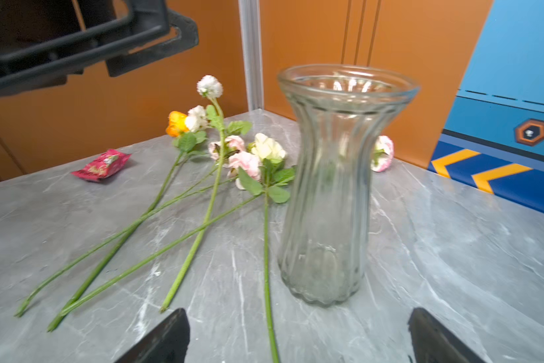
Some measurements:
Is the green stem at pixel 135,267 to the gripper's left or to its right?

left

After going 10 cm forward, am I still short of the green stem at pixel 135,267? Answer yes or no.

Yes.

